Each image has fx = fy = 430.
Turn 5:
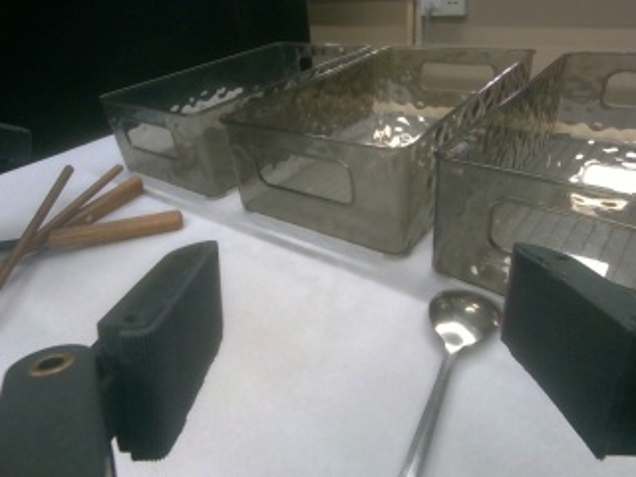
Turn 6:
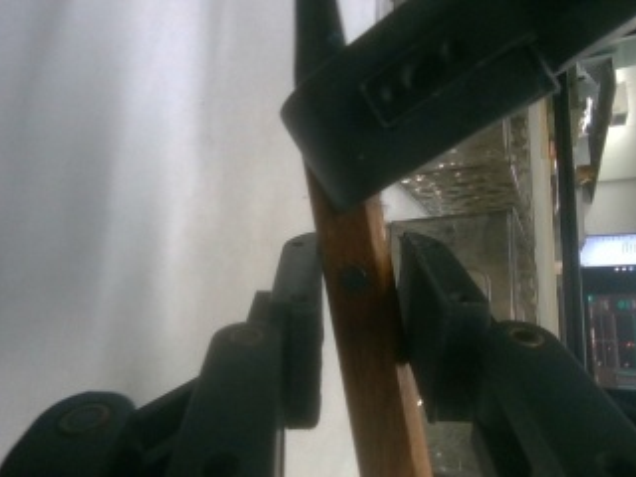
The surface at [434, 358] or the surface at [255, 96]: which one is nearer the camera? the surface at [434, 358]
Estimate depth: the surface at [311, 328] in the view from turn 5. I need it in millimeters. roughly 237 mm
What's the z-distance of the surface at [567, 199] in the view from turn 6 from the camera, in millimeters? roughly 1065 mm
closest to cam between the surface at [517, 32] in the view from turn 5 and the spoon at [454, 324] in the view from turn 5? the spoon at [454, 324] in the view from turn 5
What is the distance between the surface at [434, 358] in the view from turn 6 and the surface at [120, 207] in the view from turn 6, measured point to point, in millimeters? roughly 85 mm
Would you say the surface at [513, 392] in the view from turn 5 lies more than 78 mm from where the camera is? yes
